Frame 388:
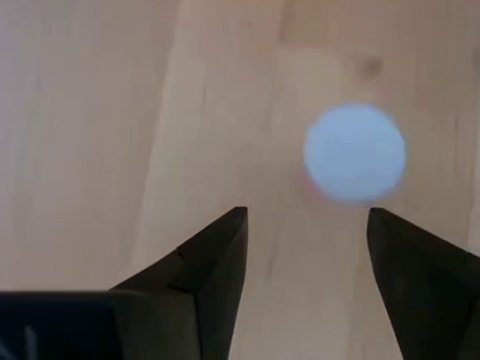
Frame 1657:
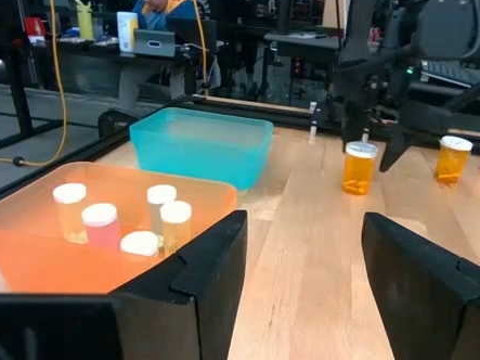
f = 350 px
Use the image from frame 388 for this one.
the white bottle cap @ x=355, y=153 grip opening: 4.3 centimetres.
